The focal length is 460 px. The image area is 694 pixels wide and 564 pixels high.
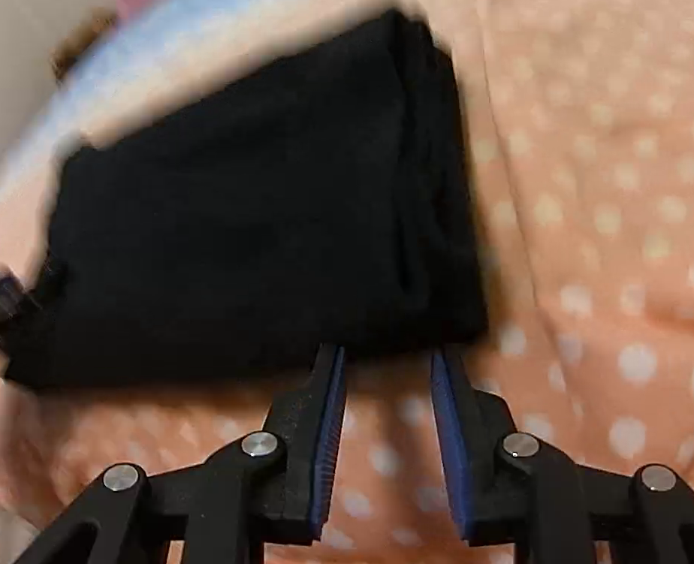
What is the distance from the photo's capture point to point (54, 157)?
1.772 ft

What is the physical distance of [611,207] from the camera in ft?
0.41

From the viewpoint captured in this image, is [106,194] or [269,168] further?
[106,194]

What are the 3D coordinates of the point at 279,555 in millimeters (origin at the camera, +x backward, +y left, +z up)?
(-125, 23, -86)

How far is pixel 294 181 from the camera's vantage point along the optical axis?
0.16 metres

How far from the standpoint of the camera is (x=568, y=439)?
0.10 metres

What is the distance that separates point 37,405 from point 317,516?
0.24 m

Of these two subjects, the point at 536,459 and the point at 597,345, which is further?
the point at 597,345

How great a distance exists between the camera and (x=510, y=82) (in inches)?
6.52

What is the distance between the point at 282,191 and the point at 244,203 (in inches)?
0.67

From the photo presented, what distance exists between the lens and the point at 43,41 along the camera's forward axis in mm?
1696

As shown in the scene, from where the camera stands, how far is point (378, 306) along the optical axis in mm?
124

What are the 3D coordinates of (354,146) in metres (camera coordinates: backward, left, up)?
(-0.158, -0.002, 0.048)

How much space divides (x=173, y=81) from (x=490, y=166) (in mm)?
393

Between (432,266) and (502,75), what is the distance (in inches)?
3.95

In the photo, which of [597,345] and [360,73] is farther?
[360,73]

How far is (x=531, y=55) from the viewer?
0.17 metres

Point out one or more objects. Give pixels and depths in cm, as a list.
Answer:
- pants (261,206): 16.5 cm
